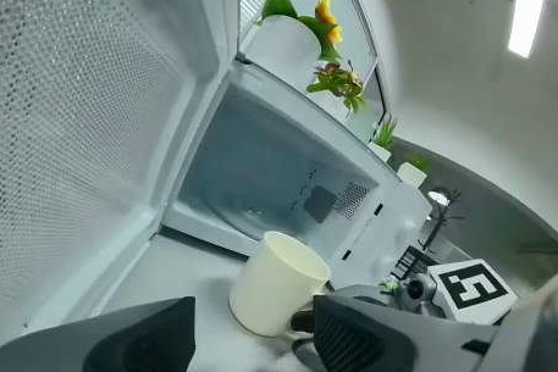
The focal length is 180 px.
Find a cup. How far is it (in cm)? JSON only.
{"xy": [279, 283], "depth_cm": 15.5}
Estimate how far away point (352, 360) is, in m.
0.06
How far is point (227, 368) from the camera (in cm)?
12.2
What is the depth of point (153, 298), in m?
0.15
